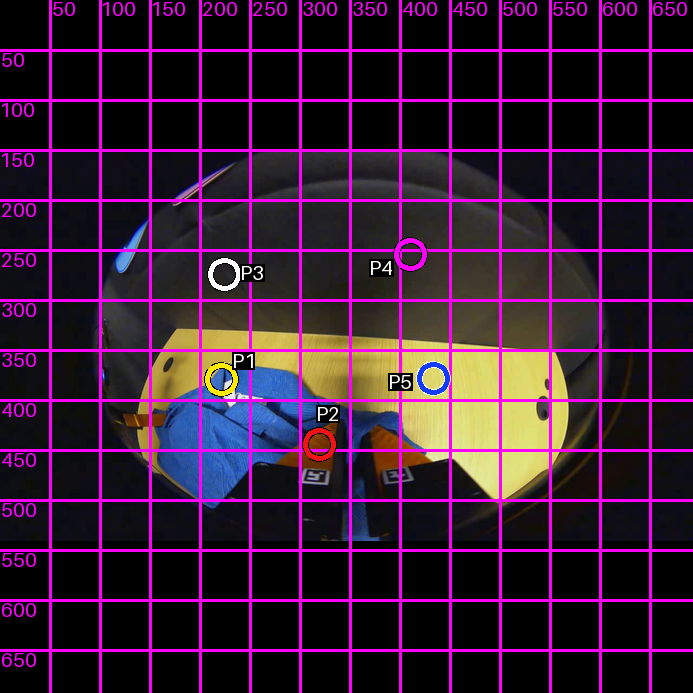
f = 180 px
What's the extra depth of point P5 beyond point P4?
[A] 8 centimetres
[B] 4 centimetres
[A]
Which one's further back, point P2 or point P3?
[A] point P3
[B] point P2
[A]
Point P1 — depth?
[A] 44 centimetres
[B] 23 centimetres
[B]
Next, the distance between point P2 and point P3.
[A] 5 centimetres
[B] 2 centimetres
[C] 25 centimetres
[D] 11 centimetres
[C]
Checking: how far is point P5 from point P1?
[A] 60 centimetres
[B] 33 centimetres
[B]
